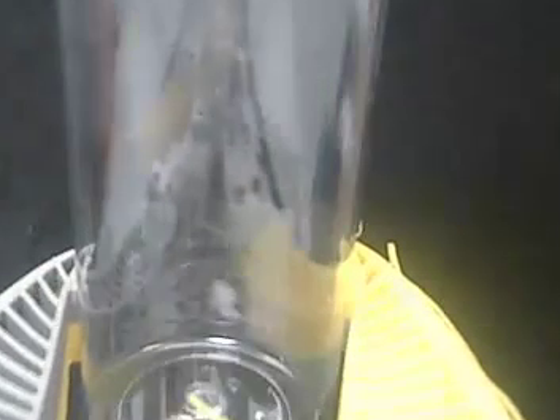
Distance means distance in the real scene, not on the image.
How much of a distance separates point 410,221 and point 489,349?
57mm

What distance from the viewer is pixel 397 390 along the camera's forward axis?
0.128 m

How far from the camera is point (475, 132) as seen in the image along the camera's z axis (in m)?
0.294

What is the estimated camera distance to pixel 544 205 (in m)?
0.288

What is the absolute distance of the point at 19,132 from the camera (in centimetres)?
29.4

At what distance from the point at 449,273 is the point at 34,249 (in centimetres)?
17.0

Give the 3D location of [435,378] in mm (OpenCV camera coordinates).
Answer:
(26, 28, 129)

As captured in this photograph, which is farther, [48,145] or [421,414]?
[48,145]

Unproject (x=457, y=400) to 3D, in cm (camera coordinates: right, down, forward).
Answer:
(2.9, 3.1, 12.4)

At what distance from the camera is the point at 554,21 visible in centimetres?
29.3

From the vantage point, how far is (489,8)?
294 millimetres

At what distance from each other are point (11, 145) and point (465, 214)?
18.8 cm

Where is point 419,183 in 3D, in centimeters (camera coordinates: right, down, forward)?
(5.5, -1.1, 29.3)

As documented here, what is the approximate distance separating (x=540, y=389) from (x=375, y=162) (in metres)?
0.105

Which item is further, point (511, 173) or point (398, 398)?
point (511, 173)

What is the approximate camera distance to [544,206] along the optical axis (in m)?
0.288

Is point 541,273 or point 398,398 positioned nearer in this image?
point 398,398

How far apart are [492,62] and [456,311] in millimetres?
98

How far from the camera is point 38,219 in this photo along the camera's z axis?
0.297m

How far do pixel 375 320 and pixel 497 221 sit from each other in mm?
162

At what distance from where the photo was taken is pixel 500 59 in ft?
0.962
